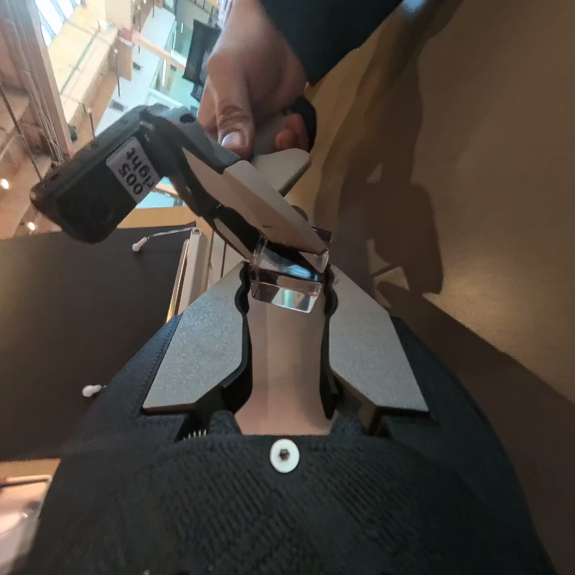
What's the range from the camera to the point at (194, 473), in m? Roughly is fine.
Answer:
about 0.05 m
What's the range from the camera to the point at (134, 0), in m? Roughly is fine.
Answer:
about 4.63 m
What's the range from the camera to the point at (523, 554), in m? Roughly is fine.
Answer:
about 0.04 m
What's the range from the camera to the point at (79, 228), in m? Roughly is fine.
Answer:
about 0.16 m
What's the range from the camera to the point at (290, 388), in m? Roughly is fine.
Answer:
about 0.22 m
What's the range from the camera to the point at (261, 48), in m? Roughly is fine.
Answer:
about 0.16 m
